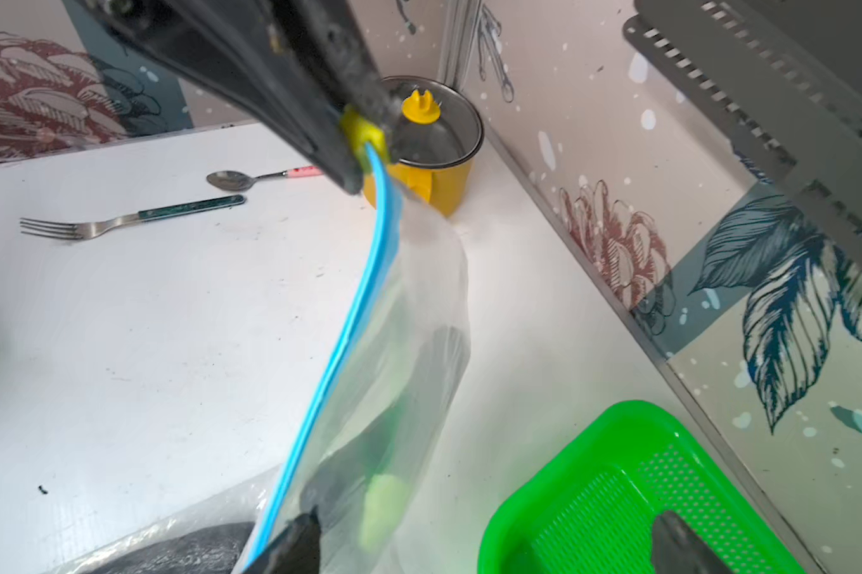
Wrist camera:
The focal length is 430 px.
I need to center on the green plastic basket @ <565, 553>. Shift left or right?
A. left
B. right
B. right

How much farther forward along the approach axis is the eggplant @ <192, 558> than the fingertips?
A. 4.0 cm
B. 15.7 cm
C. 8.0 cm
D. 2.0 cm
B. 15.7 cm

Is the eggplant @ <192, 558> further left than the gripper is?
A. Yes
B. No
A. Yes

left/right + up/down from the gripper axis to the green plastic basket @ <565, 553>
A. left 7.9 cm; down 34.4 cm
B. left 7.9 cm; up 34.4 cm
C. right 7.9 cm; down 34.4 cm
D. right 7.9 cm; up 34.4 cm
C. right 7.9 cm; down 34.4 cm

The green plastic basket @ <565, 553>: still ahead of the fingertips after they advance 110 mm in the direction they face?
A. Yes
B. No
A. Yes

